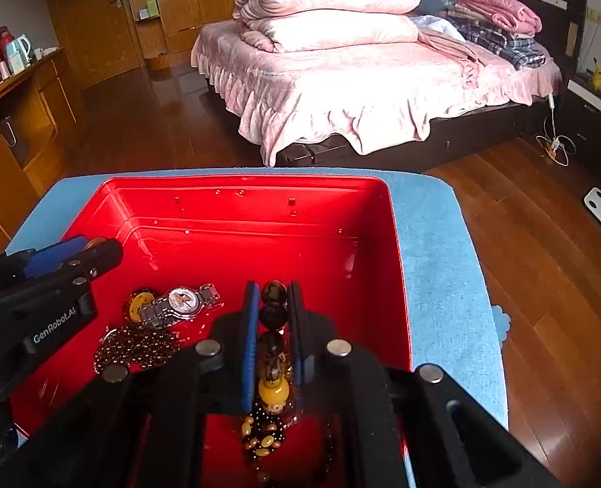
the spot at (125, 1) vs the spot at (143, 334) closest: The spot at (143, 334)
silver watch pixel: (181, 303)
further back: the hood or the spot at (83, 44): Not in frame
pixel of the amber bead: (273, 389)
